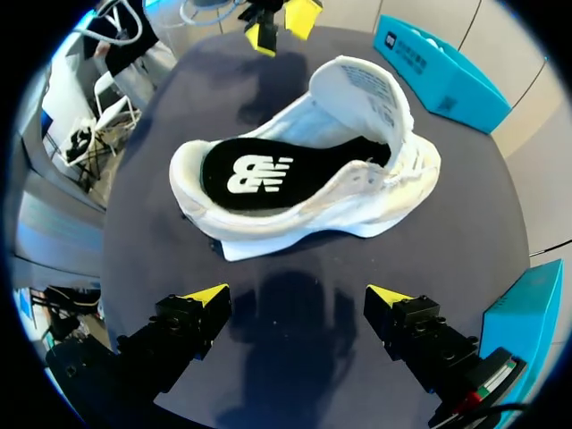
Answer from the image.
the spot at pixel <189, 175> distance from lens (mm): 97
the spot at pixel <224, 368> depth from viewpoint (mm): 155
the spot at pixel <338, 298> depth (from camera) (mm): 184
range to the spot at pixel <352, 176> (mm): 98
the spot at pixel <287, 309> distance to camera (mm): 180
